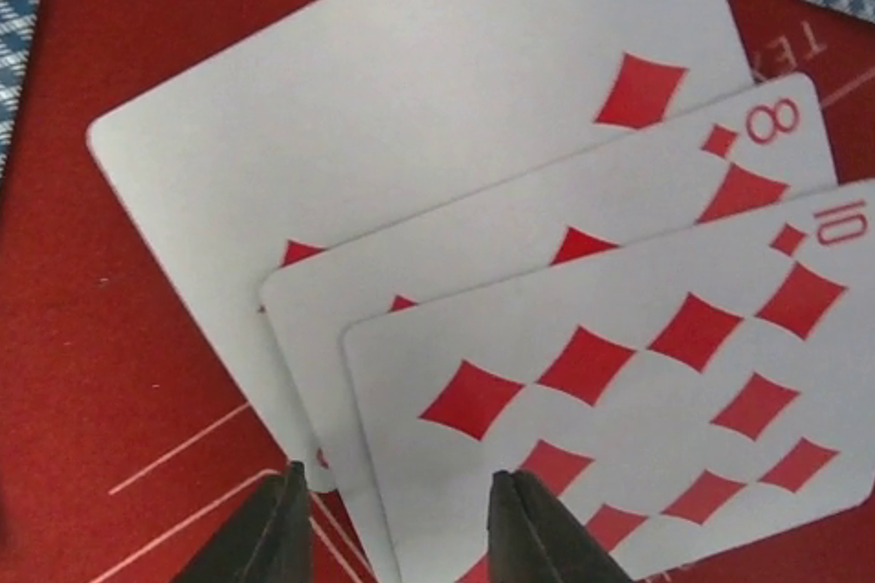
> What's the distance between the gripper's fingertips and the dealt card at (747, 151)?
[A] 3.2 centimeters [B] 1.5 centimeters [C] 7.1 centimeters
C
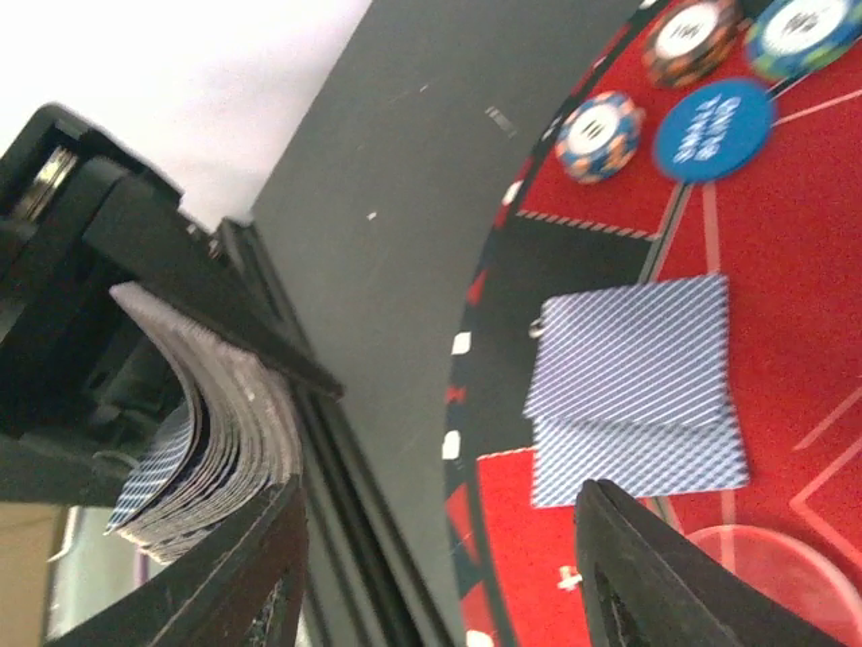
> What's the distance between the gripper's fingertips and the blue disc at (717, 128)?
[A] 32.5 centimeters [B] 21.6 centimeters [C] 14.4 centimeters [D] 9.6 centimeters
B
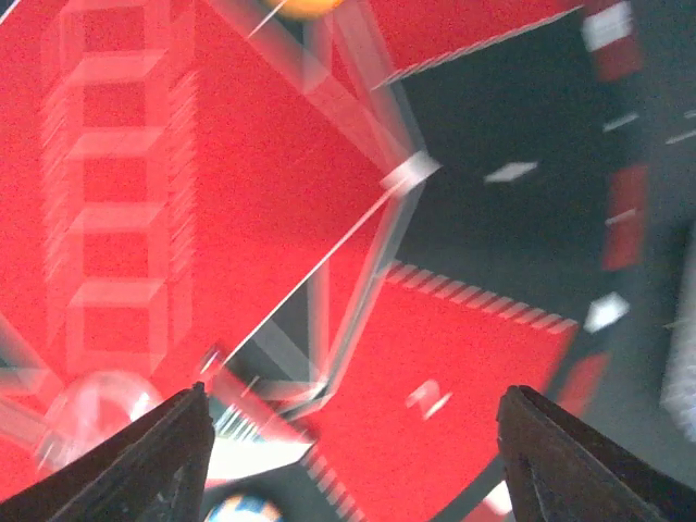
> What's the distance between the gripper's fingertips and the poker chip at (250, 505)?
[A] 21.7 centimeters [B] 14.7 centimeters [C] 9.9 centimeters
B
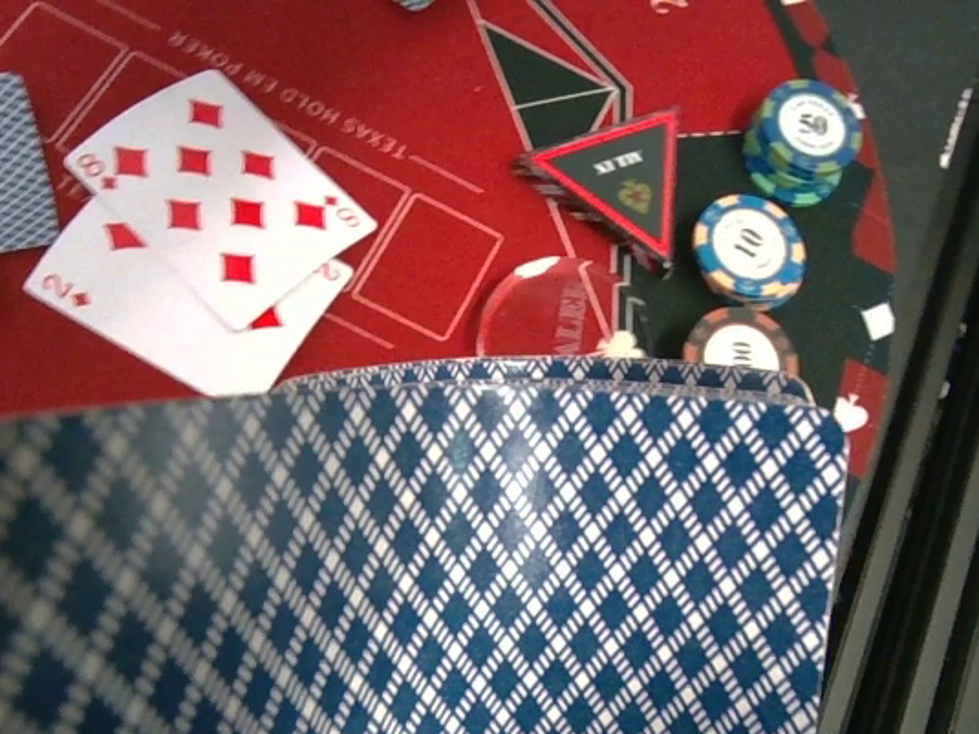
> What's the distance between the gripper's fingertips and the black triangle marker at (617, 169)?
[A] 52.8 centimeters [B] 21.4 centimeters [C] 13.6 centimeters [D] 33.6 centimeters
B
